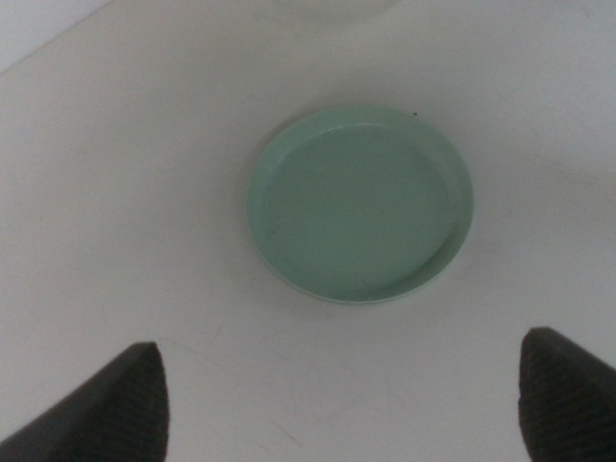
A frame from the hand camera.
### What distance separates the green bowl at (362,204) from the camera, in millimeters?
504 mm.

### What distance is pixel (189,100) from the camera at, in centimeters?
59.3 cm.

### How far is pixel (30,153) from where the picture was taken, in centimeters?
57.4 cm.

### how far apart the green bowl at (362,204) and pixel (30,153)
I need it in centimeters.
32.7 cm.

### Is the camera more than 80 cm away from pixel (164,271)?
No.

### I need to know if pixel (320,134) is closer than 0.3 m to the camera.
No.

